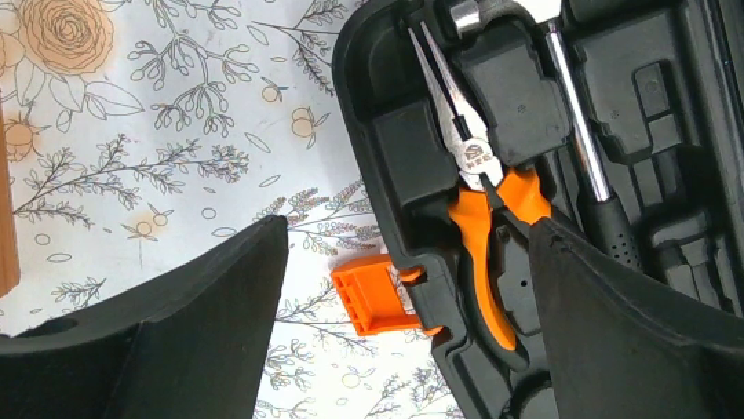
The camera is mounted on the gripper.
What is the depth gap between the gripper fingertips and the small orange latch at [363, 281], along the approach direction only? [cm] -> The gripper's remaining advance to be level with the small orange latch at [363, 281] is 3.7 cm.
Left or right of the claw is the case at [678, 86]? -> In the photo, the case at [678, 86] is found to the right of the gripper.
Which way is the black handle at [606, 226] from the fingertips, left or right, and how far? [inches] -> Laterally, the black handle at [606, 226] lies away from the gripper tips by 3.4 in right.
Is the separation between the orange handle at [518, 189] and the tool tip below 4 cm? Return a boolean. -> false
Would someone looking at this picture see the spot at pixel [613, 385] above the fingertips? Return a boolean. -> False.
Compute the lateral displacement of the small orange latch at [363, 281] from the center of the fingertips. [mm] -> The side-to-side move that centers the gripper on the small orange latch at [363, 281] is 23 mm left.
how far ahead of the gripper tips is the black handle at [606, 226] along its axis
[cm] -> The remaining forward travel before the fingers are even with the black handle at [606, 226] is 4.7 cm.
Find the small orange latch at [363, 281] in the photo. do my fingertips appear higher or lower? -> In the photo, the fingertips appear higher than the small orange latch at [363, 281].
